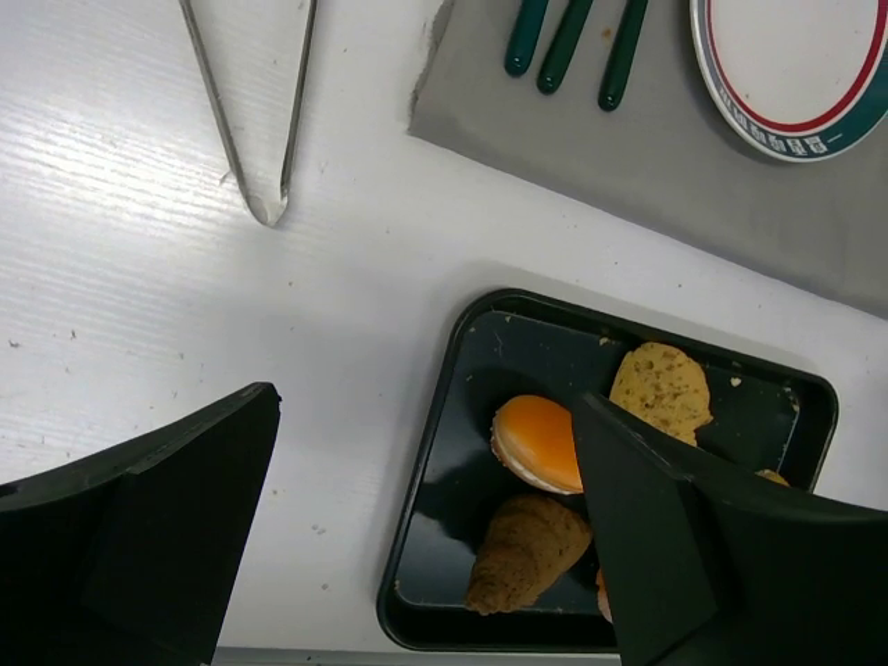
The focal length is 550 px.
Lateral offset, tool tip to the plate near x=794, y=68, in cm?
24.3 right

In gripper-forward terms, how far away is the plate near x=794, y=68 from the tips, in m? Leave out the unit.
0.297

